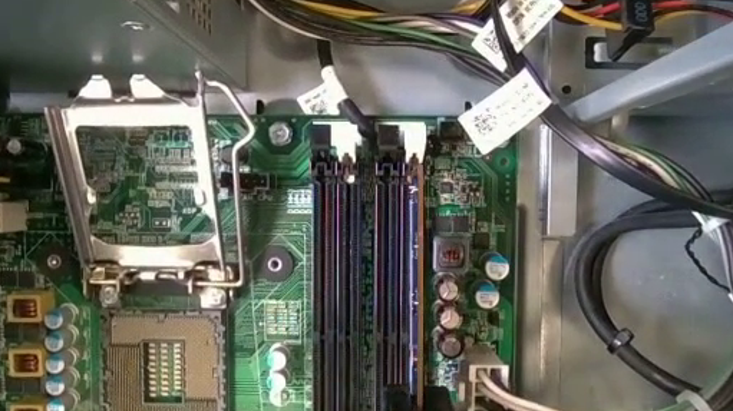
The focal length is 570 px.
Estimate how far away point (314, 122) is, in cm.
18.6
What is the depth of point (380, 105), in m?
0.196
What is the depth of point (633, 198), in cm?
20.0
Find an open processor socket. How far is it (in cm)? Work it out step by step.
Location: (164, 373)
Edge pixels: (103, 373), (223, 373)
Apparent size = 223 − 103 = 120 px
Physical size ≈ 4.0 cm
Depth = focal length × physical size ÷ apparent size = 570 × 4.0 ÷ 120 = 19.0 cm
